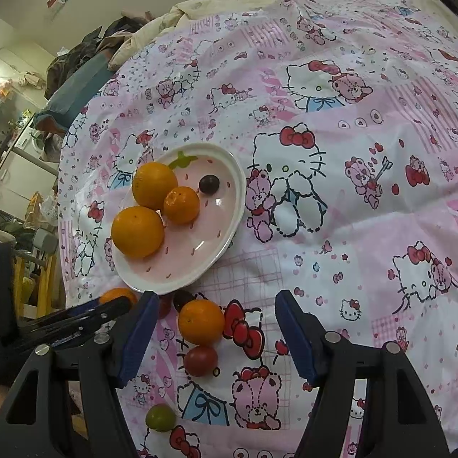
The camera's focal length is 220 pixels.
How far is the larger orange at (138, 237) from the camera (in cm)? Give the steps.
Actual size: about 6.1 cm
Edge pixels: (131, 206), (143, 257)
Apparent size = sqrt((143 - 131)^2 + (257 - 206)^2) = 52 px
Depth = focal length * actual size / apparent size = 220 * 6.1 / 52 = 25.8 cm
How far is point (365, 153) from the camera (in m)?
0.168
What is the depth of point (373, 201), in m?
0.163
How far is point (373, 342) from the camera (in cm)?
12.3
